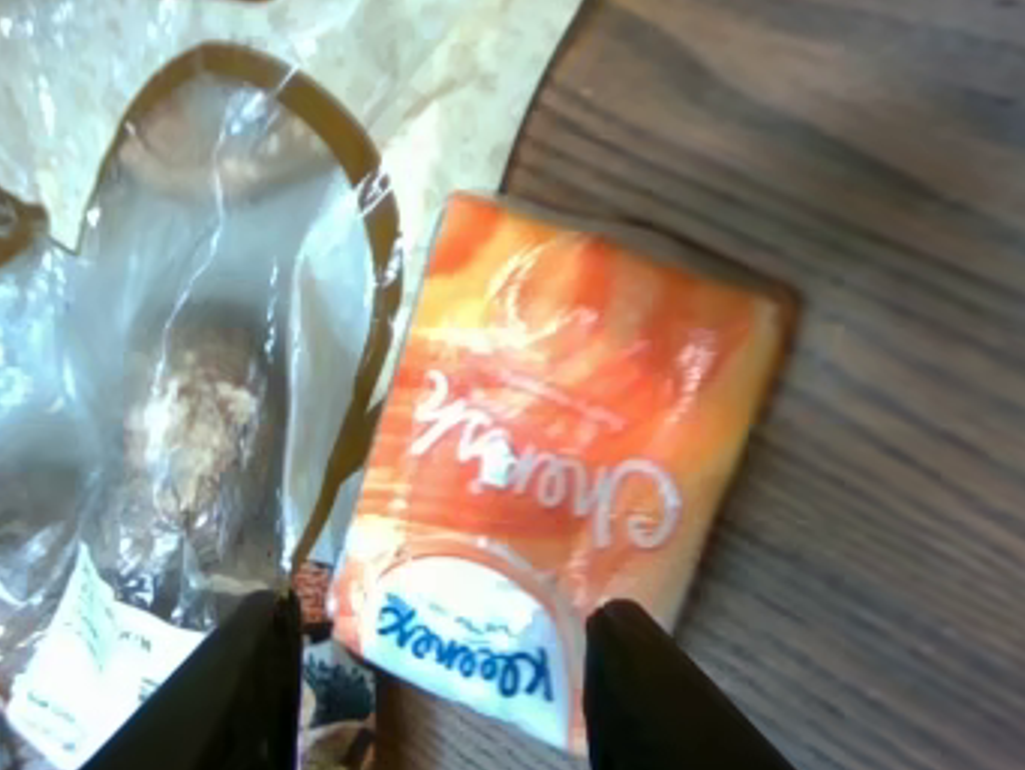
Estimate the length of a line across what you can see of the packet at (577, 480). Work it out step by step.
Physical size ≈ 5.0 cm
Opposite edges: (389, 403), (703, 532)
Apparent size = √((703 - 389)² + (532 - 403)²) = 339 px
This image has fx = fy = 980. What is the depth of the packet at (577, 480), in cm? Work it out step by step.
Depth = focal length × physical size / apparent size = 980 × 5.0 / 339 = 14.5 cm
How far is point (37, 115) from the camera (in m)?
0.187
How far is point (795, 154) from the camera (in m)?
0.152
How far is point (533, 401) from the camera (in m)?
0.144
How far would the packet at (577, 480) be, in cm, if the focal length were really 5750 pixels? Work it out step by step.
Depth = focal length × physical size / apparent size = 5750 × 5.0 / 339 = 84.8 cm
